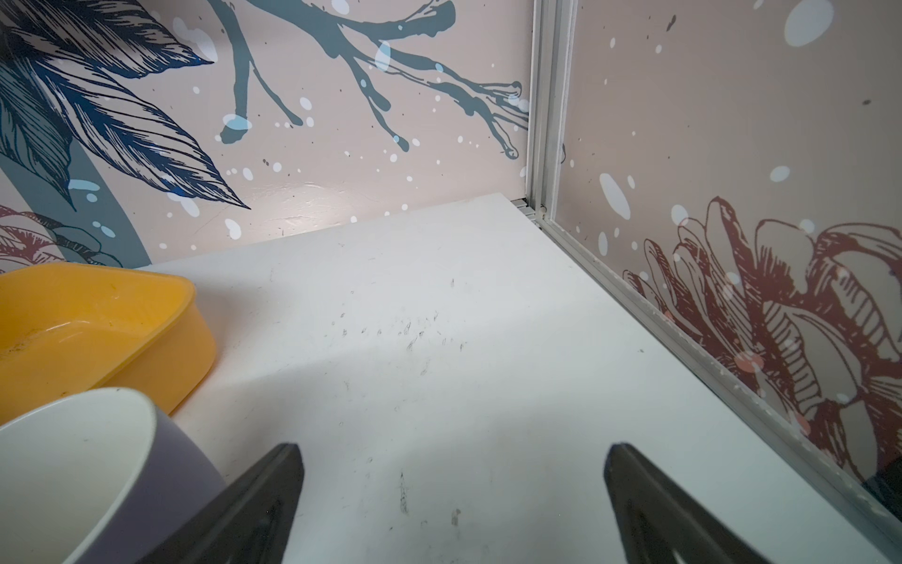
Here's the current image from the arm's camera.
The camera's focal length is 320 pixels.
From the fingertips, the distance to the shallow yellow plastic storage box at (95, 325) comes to 441 millimeters.
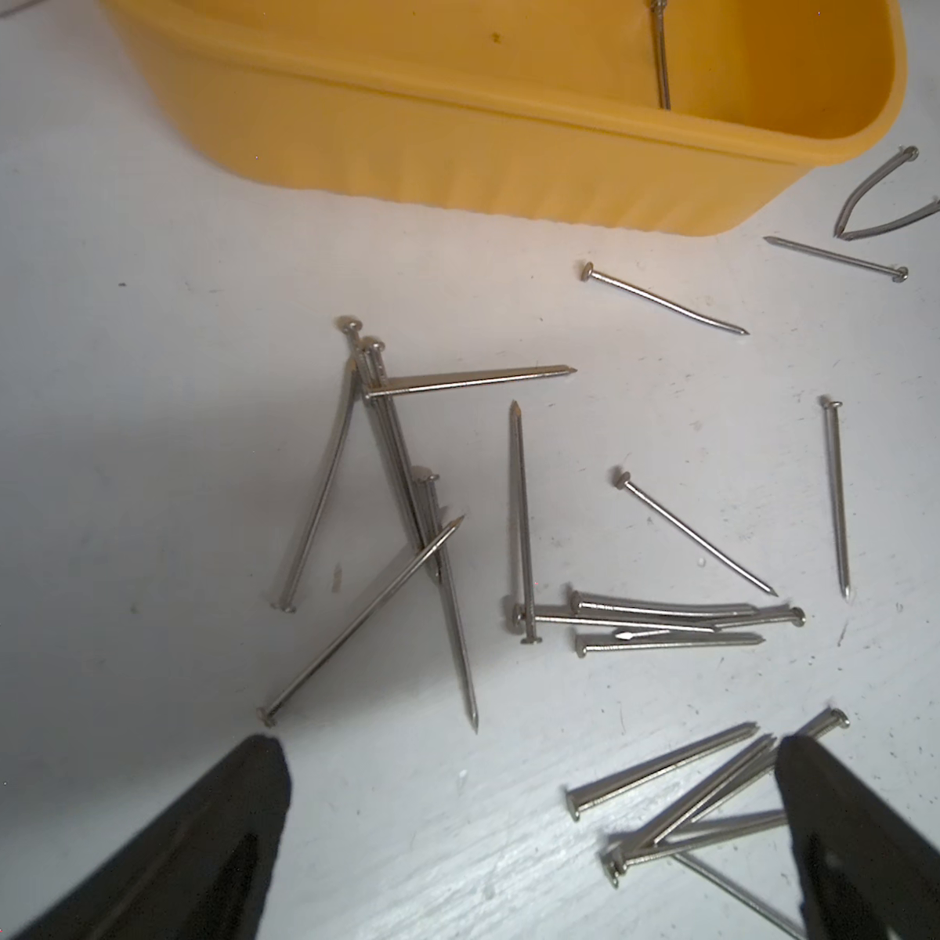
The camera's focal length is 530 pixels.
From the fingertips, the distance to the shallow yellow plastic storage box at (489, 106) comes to 137 millimeters.
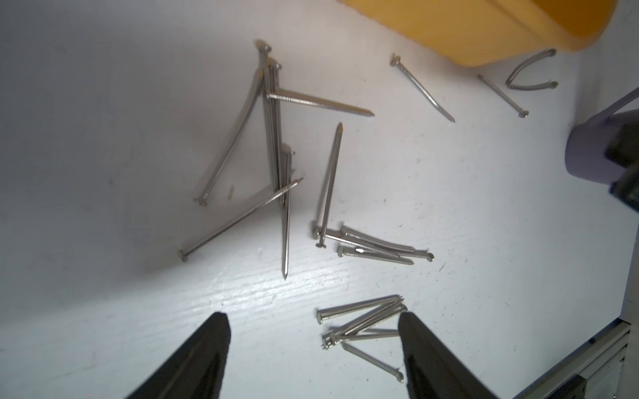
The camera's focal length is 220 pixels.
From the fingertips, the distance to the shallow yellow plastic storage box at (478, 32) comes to 170 millimeters.
